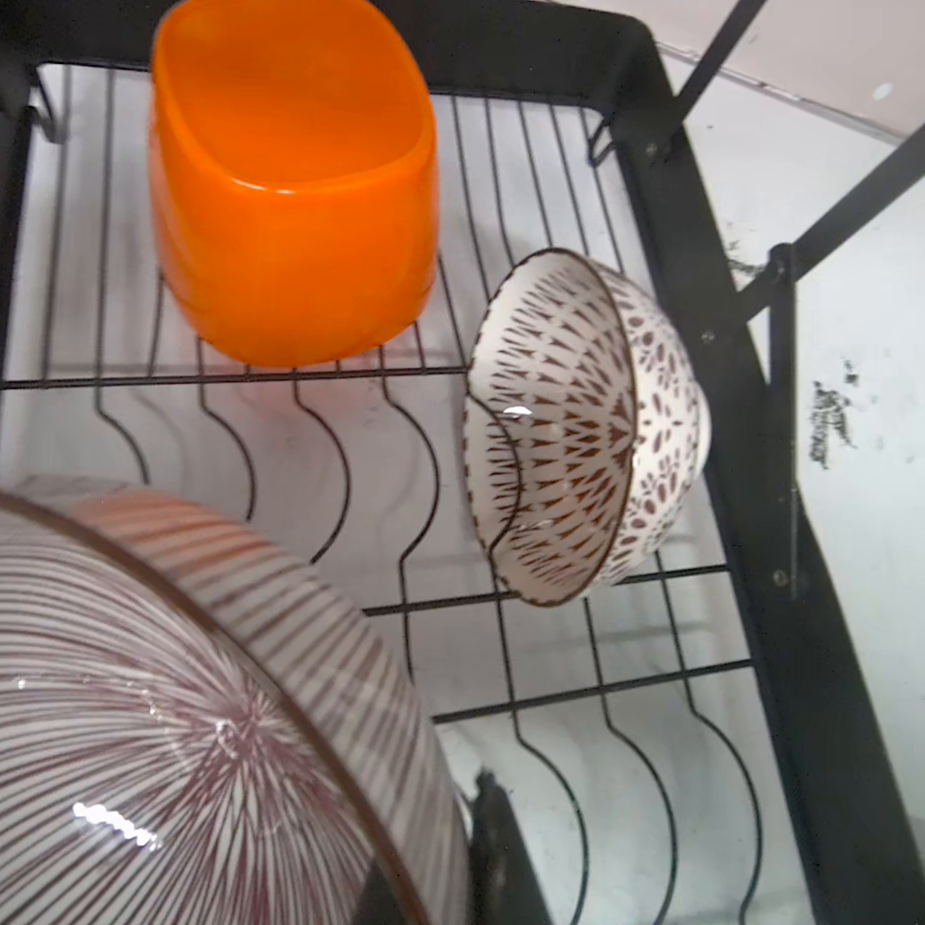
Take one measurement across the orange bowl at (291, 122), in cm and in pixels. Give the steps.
Actual size ≈ 9.5 cm
Edge pixels: (150, 180), (436, 169)
Size in the image = √((436 − 150)² + (180 − 169)²) = 286 px
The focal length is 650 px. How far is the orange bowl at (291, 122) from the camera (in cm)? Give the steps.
Depth = focal length × actual size / size in the image = 650 × 9.5 / 286 = 21.6 cm
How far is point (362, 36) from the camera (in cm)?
22.0
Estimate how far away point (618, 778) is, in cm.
24.9
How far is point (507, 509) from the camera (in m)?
0.263
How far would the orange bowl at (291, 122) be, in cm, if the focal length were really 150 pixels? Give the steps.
Depth = focal length × actual size / size in the image = 150 × 9.5 / 286 = 5.0 cm
